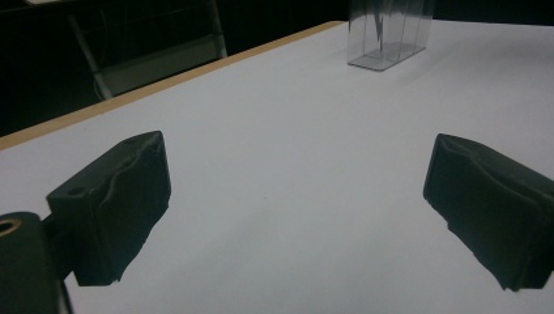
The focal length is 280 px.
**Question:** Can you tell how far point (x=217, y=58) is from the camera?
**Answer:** Approx. 192.1 cm

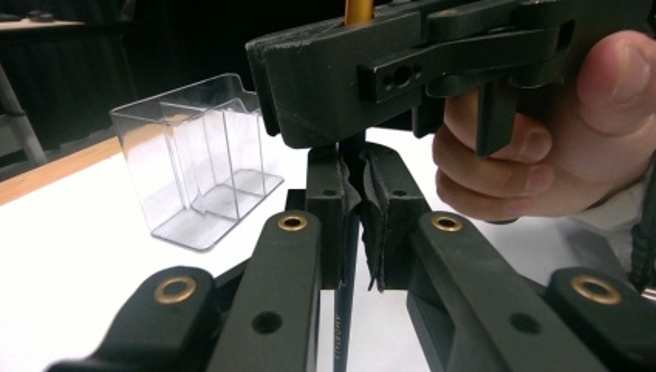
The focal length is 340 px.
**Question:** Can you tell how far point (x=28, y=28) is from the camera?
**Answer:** Approx. 94.6 cm

